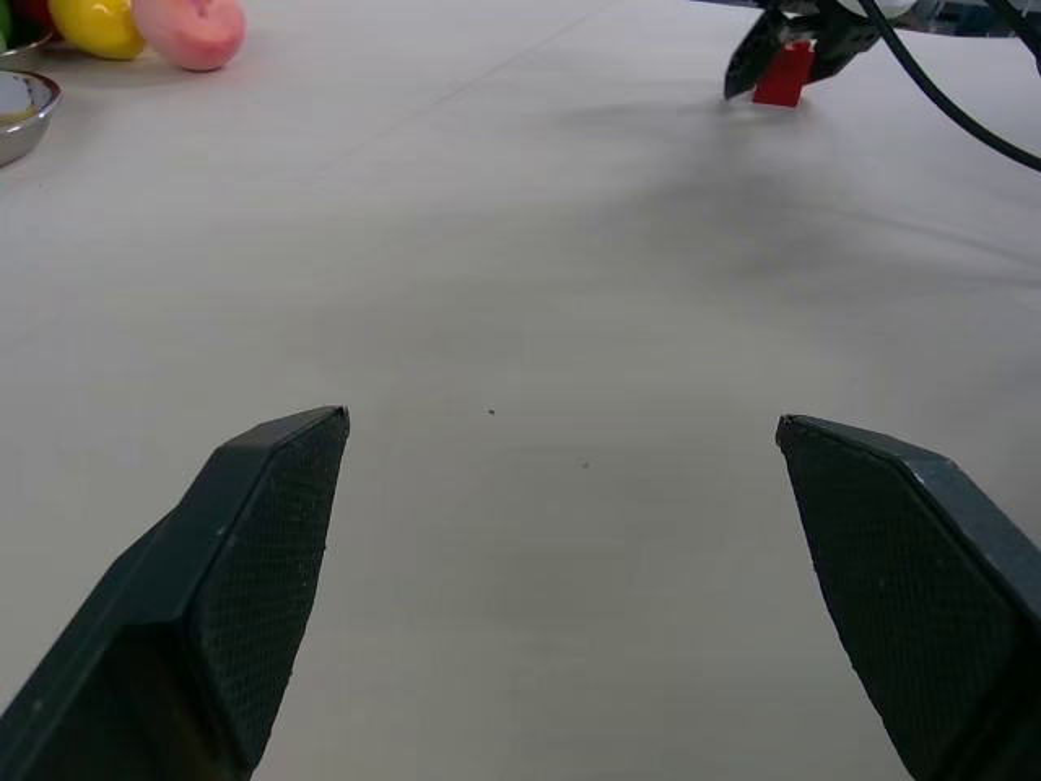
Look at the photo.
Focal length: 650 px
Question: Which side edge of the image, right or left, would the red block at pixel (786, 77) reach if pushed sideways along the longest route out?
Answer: left

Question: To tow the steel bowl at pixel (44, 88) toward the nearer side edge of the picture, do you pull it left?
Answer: yes

